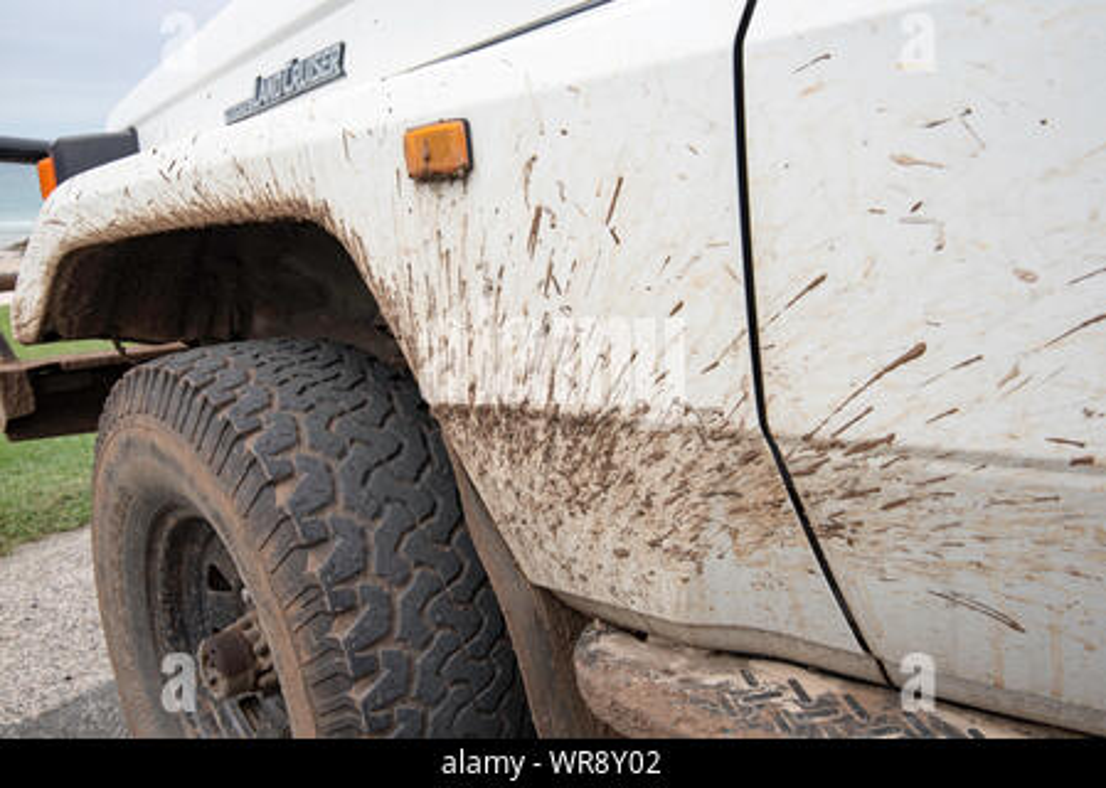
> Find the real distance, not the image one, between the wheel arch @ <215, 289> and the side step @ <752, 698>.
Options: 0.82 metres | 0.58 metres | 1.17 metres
1.17 metres
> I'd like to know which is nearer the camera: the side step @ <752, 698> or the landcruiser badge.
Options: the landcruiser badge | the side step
the side step
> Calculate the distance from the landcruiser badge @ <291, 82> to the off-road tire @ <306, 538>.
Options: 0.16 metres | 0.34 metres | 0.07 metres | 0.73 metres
0.73 metres
